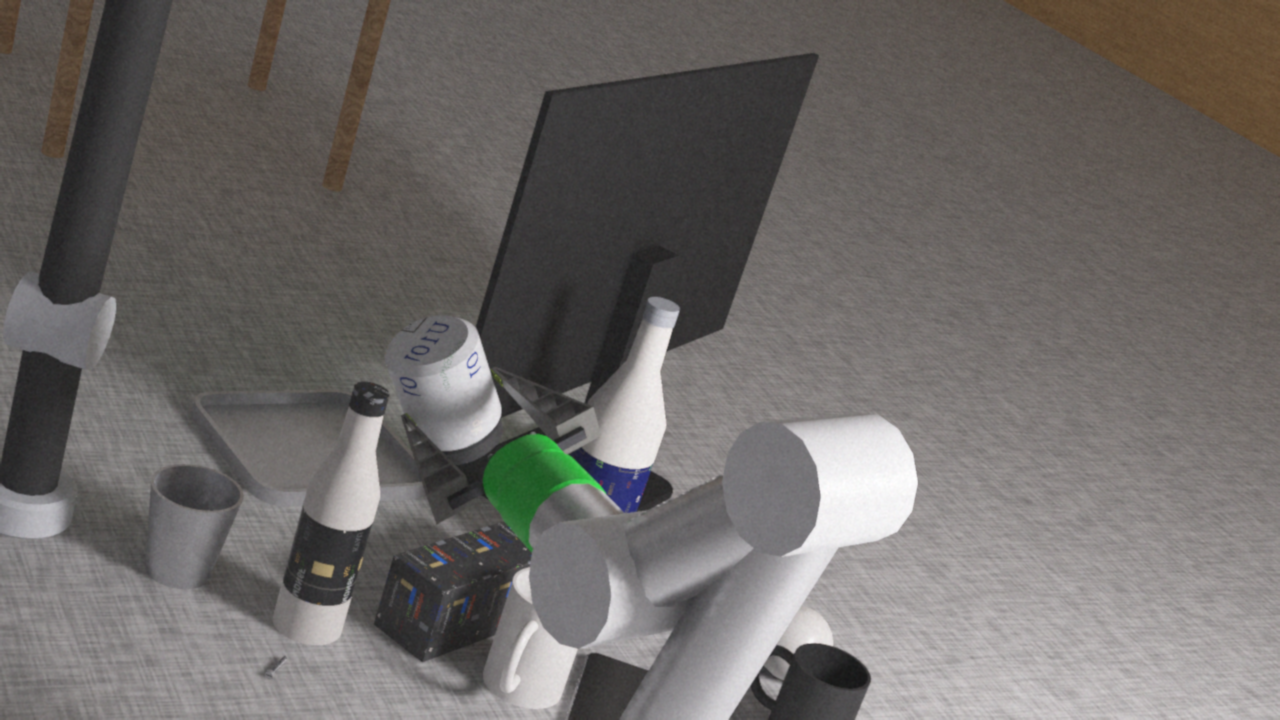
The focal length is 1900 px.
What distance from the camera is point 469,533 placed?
1707mm

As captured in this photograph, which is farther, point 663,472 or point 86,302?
point 663,472

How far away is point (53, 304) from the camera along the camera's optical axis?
1.550 meters

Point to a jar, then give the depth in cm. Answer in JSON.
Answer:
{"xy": [446, 386], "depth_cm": 140.0}

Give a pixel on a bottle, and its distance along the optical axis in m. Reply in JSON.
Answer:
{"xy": [334, 527], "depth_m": 1.561}

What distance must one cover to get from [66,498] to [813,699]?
66.6 cm

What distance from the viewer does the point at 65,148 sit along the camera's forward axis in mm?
2445

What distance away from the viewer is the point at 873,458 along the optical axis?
114.6 centimetres

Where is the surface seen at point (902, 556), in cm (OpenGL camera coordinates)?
(29.2, -21.8, -210.7)

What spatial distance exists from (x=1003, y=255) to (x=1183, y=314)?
0.333m

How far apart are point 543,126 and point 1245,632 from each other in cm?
110.5

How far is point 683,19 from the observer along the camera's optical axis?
424.8 centimetres

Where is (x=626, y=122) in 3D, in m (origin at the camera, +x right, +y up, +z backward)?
(-0.012, 0.219, -1.747)

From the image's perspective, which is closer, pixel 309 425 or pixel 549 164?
pixel 549 164

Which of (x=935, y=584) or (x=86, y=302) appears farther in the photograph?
(x=935, y=584)

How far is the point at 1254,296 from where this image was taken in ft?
11.735

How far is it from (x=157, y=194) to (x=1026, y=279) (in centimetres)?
151.4

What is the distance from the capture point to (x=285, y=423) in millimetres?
1943

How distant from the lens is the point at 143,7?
149.0cm
